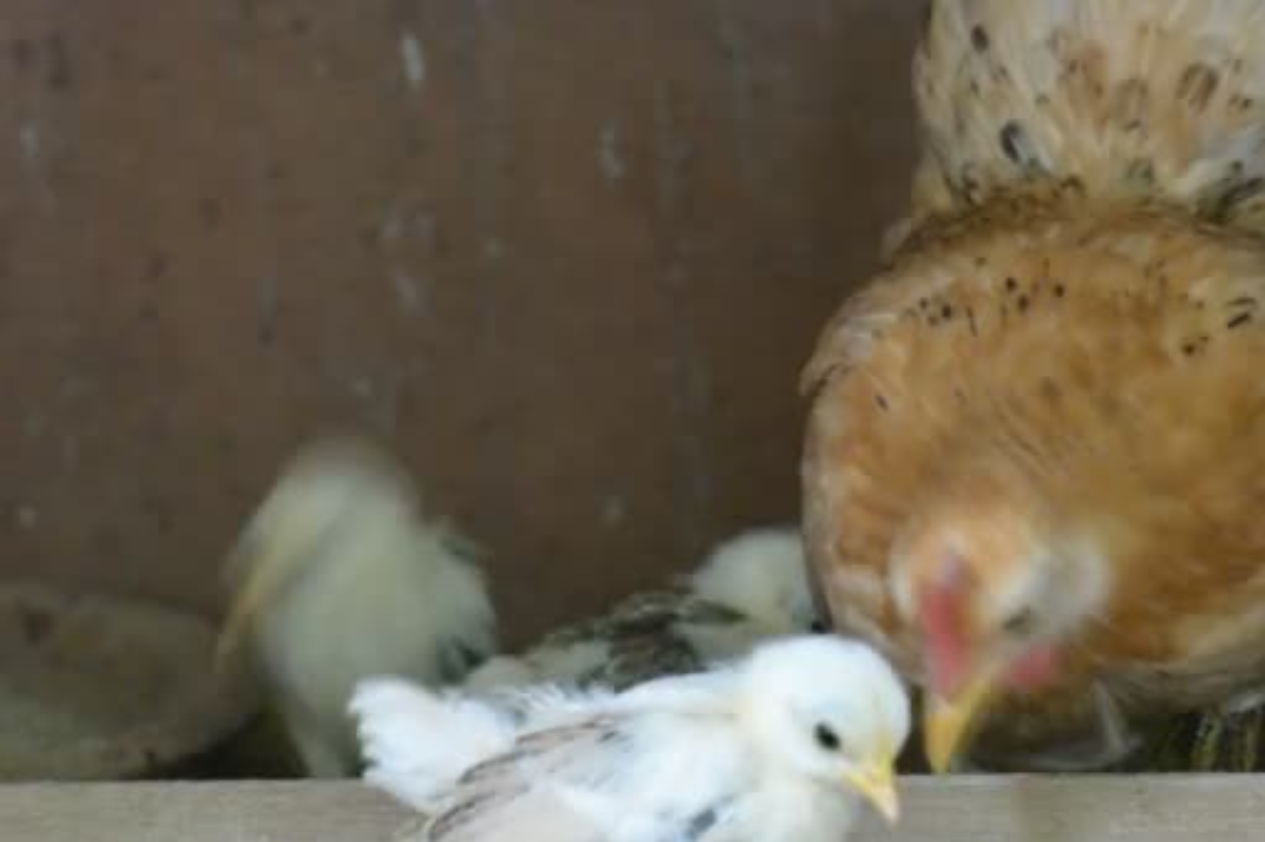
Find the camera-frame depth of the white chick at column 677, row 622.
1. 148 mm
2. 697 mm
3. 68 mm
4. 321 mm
2.
